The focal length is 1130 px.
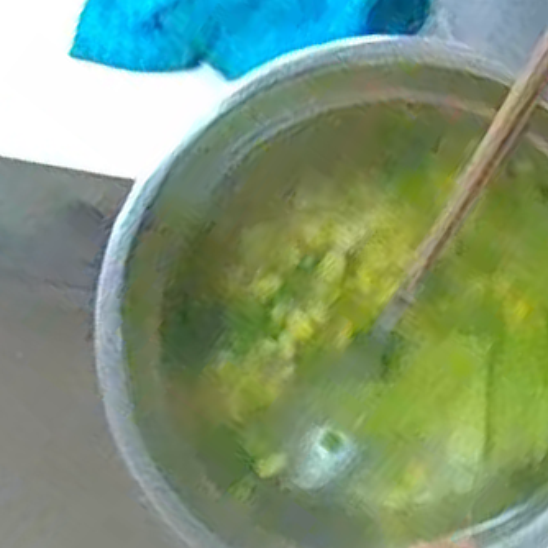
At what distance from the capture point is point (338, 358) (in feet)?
1.518

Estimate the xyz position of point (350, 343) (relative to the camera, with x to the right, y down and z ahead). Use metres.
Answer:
(0.031, 0.028, 0.462)

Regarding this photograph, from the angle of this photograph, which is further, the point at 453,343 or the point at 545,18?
the point at 545,18

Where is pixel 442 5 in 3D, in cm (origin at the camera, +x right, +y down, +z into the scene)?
(8.9, -14.2, 59.3)

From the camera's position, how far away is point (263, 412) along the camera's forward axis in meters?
0.460

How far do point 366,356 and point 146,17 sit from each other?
220mm

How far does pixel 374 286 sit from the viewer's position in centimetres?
46.2

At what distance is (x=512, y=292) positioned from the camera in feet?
1.488

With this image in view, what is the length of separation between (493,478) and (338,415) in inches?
2.66

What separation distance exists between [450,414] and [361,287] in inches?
2.49

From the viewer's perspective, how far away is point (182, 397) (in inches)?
18.51

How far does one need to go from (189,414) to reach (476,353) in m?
0.119

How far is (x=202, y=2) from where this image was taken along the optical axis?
0.562 m

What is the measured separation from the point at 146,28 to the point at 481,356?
0.244 meters

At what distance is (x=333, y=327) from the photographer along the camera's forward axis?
1.520ft

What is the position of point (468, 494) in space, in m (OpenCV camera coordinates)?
(0.078, 0.089, 0.452)

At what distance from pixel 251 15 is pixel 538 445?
0.828 feet

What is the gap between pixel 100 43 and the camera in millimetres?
584

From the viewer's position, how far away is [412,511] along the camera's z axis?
452mm
